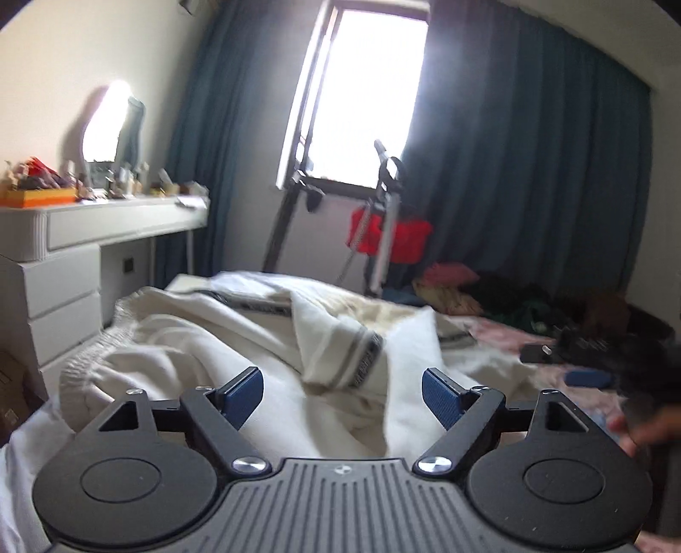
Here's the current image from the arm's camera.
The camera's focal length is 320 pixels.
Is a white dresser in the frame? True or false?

True.

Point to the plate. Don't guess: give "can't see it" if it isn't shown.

can't see it

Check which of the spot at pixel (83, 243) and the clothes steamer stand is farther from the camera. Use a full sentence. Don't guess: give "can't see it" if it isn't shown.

Depth comparison of the spot at pixel (83, 243) and the clothes steamer stand: the farther is the clothes steamer stand.

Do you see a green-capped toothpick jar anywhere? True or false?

False.

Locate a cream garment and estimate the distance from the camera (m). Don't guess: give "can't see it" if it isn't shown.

(238, 340), 0.37 m

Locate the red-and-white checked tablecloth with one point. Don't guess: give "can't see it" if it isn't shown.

can't see it

